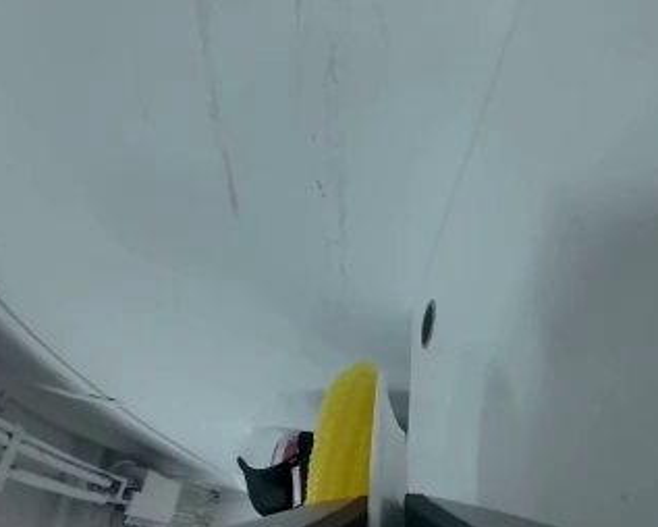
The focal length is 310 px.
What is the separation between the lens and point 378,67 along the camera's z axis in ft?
1.105

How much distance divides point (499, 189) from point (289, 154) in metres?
0.283

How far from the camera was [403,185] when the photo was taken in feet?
1.401

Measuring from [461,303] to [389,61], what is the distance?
0.903 ft

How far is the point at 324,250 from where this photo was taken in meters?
0.538

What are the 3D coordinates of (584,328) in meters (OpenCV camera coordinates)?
(0.107, 0.023, 0.104)

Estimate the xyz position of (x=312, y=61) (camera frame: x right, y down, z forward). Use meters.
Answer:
(-0.025, -0.230, 0.349)

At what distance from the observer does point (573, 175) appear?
0.136 m

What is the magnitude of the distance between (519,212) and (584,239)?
8.4cm

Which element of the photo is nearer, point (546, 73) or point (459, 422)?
point (546, 73)

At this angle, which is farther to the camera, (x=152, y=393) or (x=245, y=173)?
(x=152, y=393)

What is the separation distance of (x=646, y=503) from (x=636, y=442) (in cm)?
2.0

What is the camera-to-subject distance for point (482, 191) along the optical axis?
0.292 metres

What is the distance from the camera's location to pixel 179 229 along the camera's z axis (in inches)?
22.54

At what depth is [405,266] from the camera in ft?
1.712

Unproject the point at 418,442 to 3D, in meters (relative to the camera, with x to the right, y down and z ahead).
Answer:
(0.116, 0.240, 0.364)

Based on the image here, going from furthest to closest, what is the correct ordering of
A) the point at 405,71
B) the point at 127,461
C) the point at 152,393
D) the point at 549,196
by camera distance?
the point at 127,461
the point at 152,393
the point at 405,71
the point at 549,196

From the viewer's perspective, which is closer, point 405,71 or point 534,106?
point 534,106

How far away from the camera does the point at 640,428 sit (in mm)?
59

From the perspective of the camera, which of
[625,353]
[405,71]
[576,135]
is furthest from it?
[405,71]

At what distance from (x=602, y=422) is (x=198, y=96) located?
1.649ft

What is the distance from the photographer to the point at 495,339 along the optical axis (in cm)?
19.8

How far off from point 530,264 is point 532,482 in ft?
0.414
